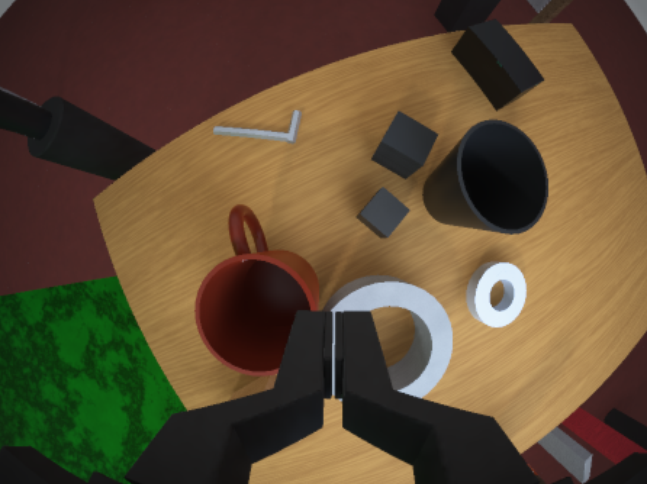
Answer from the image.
From the camera, how far is the cube at (x=383, y=213)?
1) 101.7 centimeters
2) 11.0 centimeters
3) 23.1 centimeters
4) 48.5 centimeters
Answer: 3)
depth check: the hex key at (x=264, y=134) vs the block at (x=405, y=145), which is farther
1) the hex key
2) the block
Answer: 1)
the depth at the cup at (x=489, y=181)?
1) 22.6 centimeters
2) 91.8 centimeters
3) 45.6 centimeters
Answer: 1)
What depth would a depth sensor at the camera report for the mug at (x=256, y=302)?
1) 5.7 centimeters
2) 9.4 centimeters
3) 25.6 centimeters
4) 15.5 centimeters
Answer: 3)
I'd like the distance from the camera to the box at (x=496, y=63).
1) 10.3 centimeters
2) 21.4 centimeters
Answer: 2)
Estimate the distance from the camera to pixel (x=546, y=389).
1) 26.0 centimeters
2) 14.2 centimeters
Answer: 1)
